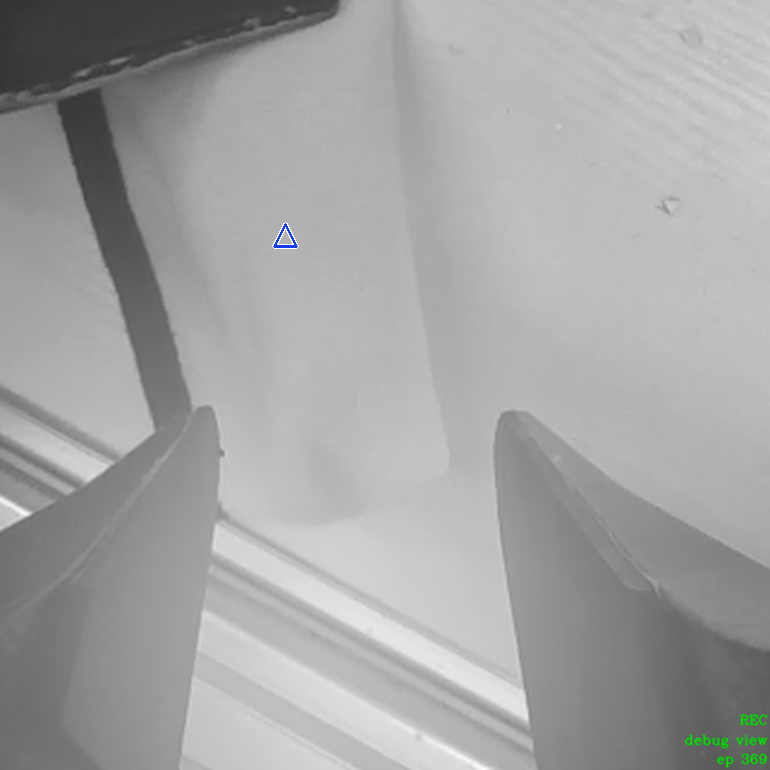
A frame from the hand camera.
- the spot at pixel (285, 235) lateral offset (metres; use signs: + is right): -0.014
